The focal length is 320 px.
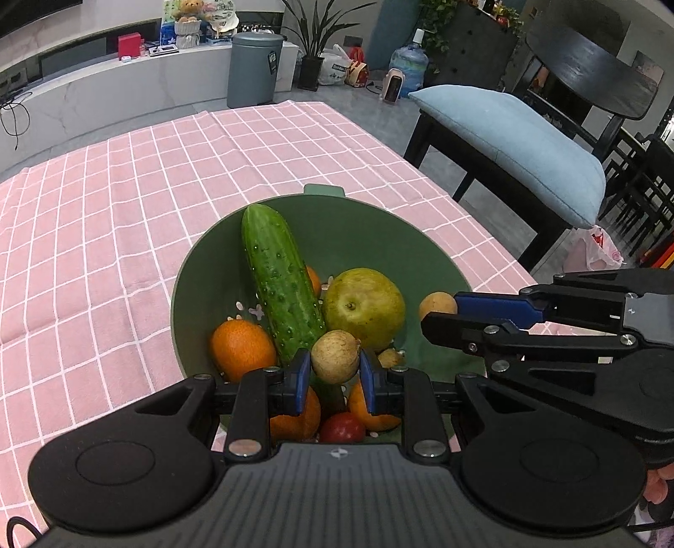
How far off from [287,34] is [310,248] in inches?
78.92

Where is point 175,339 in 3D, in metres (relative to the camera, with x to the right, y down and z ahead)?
(-0.082, 0.030, 0.143)

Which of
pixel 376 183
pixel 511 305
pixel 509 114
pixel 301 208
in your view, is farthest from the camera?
pixel 509 114

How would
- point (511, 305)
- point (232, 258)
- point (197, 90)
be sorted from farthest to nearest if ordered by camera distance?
point (197, 90) > point (232, 258) > point (511, 305)

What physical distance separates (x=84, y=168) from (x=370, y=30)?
237.9cm

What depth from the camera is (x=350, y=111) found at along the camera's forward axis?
65.77 inches

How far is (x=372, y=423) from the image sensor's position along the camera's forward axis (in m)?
0.186

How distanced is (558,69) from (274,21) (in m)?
1.666

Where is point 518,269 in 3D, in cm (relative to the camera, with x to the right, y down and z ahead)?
(25.0, -1.6, 38.6)

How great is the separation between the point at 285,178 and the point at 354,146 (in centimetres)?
16.0

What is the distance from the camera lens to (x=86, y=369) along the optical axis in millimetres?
185

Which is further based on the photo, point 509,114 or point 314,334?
point 509,114

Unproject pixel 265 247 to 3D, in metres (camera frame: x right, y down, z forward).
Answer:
(-0.047, -0.022, 0.200)

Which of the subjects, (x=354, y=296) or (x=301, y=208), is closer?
(x=354, y=296)

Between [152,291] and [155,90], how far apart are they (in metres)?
1.521

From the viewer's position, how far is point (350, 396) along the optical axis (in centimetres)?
20.5

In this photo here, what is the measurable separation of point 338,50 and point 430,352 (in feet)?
7.380

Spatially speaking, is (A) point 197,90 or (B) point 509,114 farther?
(A) point 197,90

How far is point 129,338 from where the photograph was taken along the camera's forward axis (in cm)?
21.4

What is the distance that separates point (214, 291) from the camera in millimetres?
210

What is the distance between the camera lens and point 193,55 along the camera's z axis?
1136mm

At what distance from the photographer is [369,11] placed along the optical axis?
1672 millimetres

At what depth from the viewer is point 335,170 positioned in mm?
421
